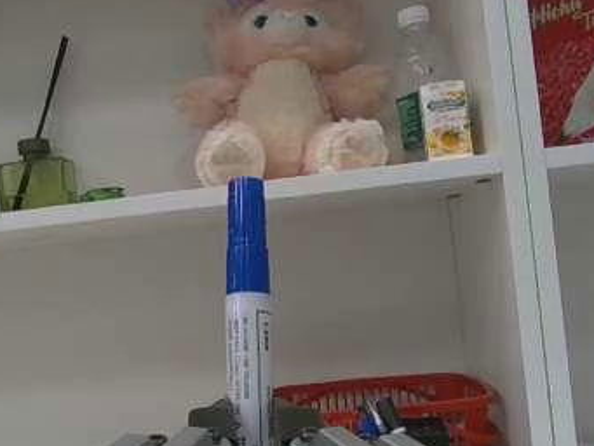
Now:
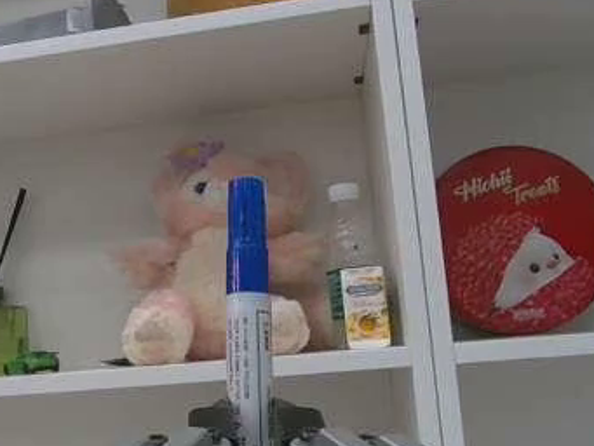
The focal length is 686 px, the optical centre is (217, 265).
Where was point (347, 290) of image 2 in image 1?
[428, 106]
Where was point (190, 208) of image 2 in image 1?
[250, 43]
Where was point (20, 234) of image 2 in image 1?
[62, 86]
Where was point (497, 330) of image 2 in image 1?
hidden
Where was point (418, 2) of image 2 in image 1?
out of view
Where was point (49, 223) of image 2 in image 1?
[93, 74]
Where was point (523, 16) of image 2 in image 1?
out of view
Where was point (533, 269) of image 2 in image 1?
out of view
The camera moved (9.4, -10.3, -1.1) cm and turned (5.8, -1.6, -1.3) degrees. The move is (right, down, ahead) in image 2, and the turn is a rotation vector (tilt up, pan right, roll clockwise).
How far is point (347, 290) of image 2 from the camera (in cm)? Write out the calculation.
In image 1: (428, 106)
Lens distortion: small
With the camera's turn undone = (428, 106) rotated by (-5.8, 1.6, 1.3) degrees = (448, 182)
Shift in y = 182 - 290 = -108 px
Pixels from centre = 182 - 265 = -83 px
Depth = (focal length * move down - pixels from centre * move ahead) / shift = (686 * (-10.3) - (-83) * (-1.1)) / (-108) = (-7065.8 - 91.3) / (-108) = -7157.1 / (-108) = 66.3 cm
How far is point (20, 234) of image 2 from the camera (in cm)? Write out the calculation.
In image 1: (62, 86)
Lens distortion: small
With the camera's turn undone = (62, 86) rotated by (-5.8, 1.6, 1.3) degrees = (88, 156)
Shift in y = 156 - 234 = -78 px
Pixels from centre = 156 - 265 = -109 px
Depth = (focal length * move down - pixels from centre * move ahead) / shift = (686 * (-10.3) - (-109) * (-1.1)) / (-78) = (-7065.8 - 119.9) / (-78) = -7185.7 / (-78) = 92.1 cm
